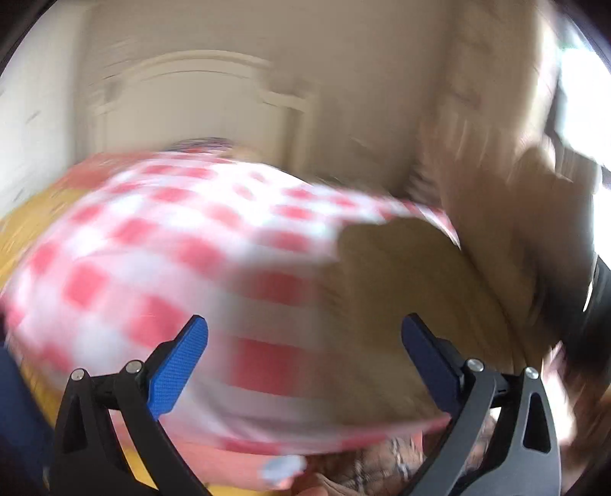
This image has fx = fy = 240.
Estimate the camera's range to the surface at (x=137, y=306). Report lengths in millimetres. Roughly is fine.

198 millimetres

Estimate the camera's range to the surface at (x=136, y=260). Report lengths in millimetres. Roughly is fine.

238 millimetres

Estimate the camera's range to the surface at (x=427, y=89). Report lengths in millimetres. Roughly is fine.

960 millimetres

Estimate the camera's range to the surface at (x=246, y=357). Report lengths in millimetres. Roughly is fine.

203 millimetres

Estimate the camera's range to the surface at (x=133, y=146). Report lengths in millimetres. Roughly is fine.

1117 millimetres

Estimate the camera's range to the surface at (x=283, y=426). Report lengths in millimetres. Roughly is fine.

151 millimetres

